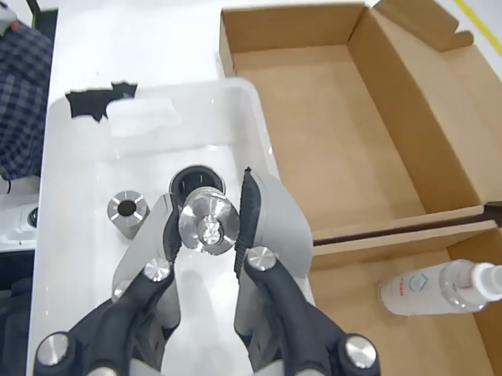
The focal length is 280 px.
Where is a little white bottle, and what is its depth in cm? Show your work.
Pixel: (462, 285)
Endpoints: (454, 260), (457, 313)
Span in pixels = √((457 - 454)² + (313 - 260)²) = 53 px
Real span ≈ 4.0 cm
Distance = focal length · real span / span in pixels = 280 · 4.0 / 53 = 21.1 cm
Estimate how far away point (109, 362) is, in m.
0.06
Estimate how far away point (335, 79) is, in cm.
41.0
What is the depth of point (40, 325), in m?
0.18
